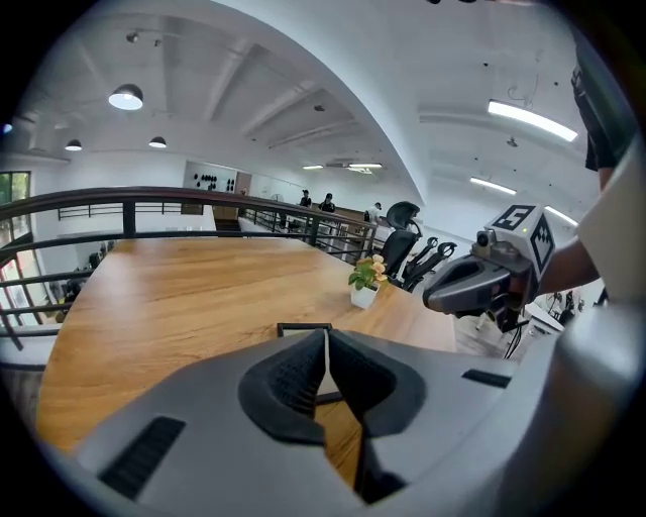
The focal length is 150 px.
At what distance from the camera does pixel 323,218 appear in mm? 1362 mm
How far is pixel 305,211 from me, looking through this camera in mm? 1167 mm
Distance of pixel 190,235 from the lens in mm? 606 mm
